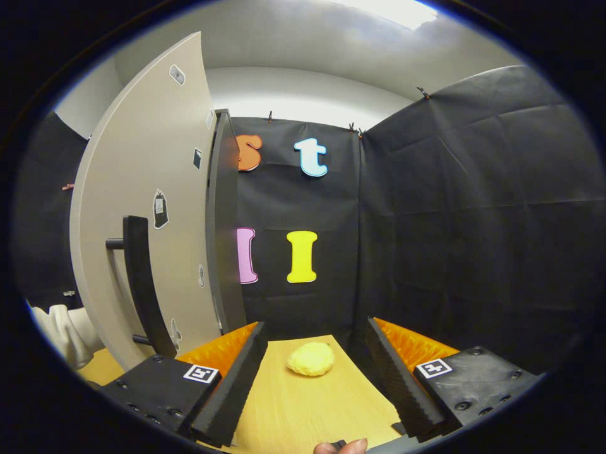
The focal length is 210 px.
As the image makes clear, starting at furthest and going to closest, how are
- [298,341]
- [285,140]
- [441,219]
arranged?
[285,140] > [298,341] > [441,219]

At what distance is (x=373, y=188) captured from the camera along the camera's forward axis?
39.78 inches

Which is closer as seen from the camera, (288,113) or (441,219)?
(441,219)

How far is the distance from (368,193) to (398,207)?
249 mm

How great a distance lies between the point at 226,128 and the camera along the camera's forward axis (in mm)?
460

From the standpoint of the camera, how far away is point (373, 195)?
3.302 feet

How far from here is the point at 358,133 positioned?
1.156 meters

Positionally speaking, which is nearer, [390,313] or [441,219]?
[441,219]

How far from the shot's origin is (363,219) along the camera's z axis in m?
1.085

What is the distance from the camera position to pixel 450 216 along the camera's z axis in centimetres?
56.4

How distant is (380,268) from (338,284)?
10.67 inches

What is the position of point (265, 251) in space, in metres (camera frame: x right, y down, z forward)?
(-0.185, 0.135, 0.980)

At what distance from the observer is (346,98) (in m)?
1.187

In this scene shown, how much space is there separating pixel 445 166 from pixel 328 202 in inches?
24.88

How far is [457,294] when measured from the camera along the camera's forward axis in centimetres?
49.9

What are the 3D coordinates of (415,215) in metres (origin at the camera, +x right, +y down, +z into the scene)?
(0.452, -0.056, 0.728)

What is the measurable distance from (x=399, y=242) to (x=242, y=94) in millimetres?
1350

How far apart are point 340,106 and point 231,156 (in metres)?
1.023

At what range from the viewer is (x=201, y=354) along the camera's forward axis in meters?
0.082

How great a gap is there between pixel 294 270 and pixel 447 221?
29.44 inches

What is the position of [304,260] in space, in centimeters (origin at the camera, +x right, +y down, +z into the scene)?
(0.8, 19.2, 102.8)

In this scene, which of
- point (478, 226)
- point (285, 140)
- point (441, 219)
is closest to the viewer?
point (478, 226)

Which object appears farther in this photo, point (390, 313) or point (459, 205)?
point (390, 313)
